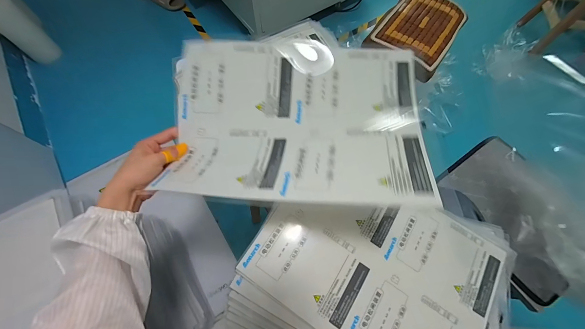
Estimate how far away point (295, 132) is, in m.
0.325
